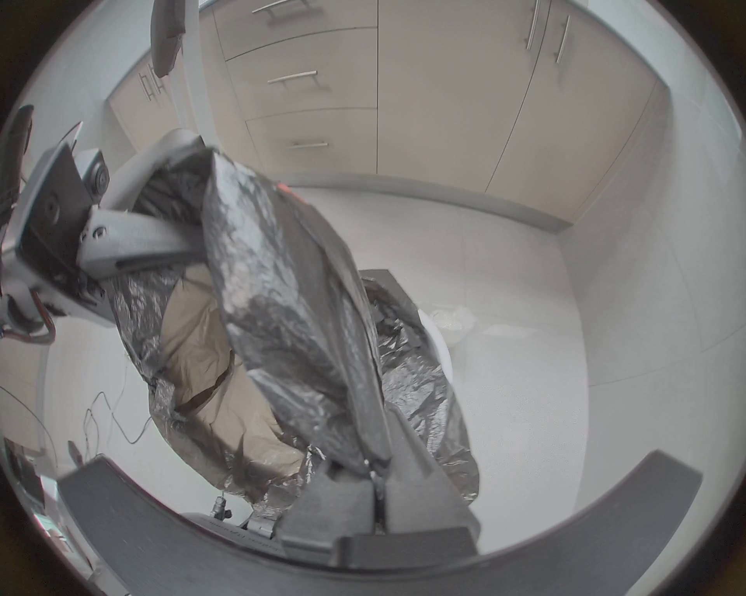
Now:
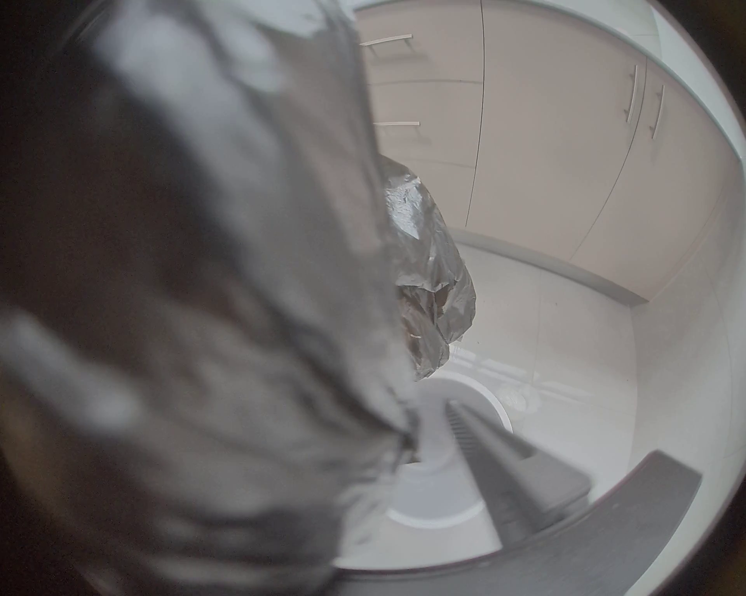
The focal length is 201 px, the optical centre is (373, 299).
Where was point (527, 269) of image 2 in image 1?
[445, 207]
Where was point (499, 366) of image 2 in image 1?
[429, 298]
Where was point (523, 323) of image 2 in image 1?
[447, 255]
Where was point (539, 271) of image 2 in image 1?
[458, 208]
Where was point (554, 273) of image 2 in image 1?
[473, 209]
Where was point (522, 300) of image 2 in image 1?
[443, 235]
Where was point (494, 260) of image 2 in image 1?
[412, 203]
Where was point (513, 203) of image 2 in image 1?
[419, 139]
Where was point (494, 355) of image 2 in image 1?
[422, 289]
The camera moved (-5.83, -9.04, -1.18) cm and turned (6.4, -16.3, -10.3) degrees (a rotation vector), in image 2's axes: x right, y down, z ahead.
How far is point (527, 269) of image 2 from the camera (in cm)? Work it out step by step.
In image 1: (445, 207)
Lens distortion: too large to triangulate
Depth by eye ~ 64.1 cm
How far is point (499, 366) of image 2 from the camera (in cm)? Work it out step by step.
In image 1: (429, 298)
Lens distortion: too large to triangulate
Depth by eye ~ 48.8 cm
